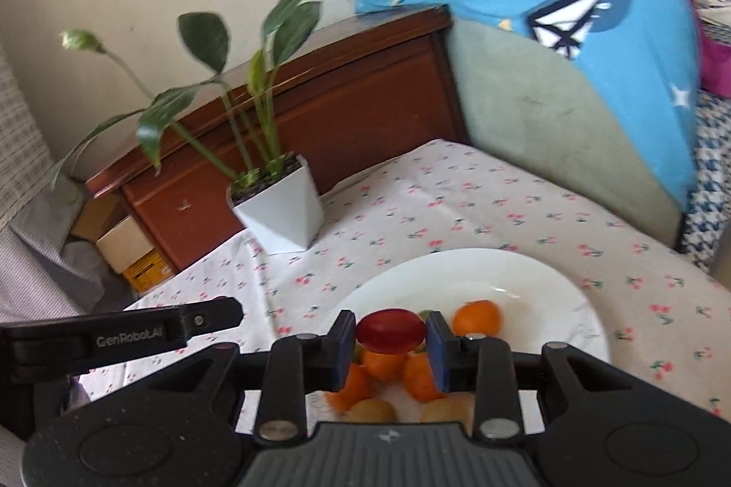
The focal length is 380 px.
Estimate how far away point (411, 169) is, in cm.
45.8
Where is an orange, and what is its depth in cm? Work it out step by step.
Pixel: (482, 316)
Endpoints: (452, 318), (502, 318)
Apparent span = 502 - 452 = 50 px
Physical span ≈ 3.0 cm
Depth = focal length · physical span / apparent span = 380 · 3.0 / 50 = 22.8 cm
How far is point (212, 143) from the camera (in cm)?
39.0
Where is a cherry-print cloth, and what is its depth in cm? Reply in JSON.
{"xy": [680, 332], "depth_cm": 18.0}
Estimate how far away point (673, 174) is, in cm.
24.7
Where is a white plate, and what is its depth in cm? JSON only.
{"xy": [543, 307], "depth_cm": 23.0}
